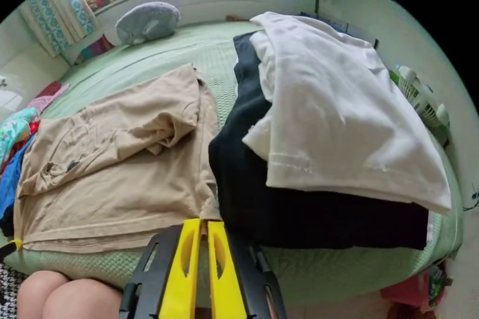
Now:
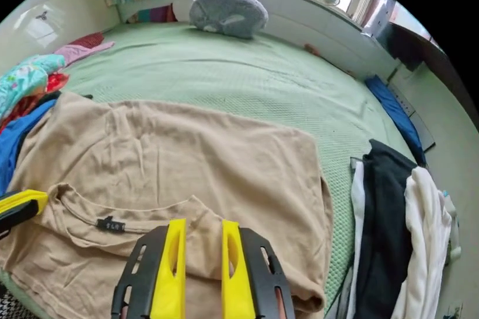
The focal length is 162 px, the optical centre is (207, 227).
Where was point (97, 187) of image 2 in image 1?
[67, 154]
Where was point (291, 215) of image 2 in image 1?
[170, 104]
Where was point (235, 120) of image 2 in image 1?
[140, 84]
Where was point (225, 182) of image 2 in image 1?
[130, 113]
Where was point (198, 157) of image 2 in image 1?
[117, 112]
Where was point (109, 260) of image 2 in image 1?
[72, 182]
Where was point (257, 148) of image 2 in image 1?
[150, 89]
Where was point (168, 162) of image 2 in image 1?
[102, 123]
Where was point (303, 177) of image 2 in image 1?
[183, 84]
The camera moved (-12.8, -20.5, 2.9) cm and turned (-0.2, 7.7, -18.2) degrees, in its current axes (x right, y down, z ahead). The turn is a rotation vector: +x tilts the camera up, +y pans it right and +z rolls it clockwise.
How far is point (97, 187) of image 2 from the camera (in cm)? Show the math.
Match in image 1: (67, 154)
Lens distortion: too large to triangulate
Depth ≈ 19.3 cm
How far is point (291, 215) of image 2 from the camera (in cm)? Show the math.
Match in image 1: (170, 104)
Lens distortion: too large to triangulate
Depth ≈ 18.6 cm
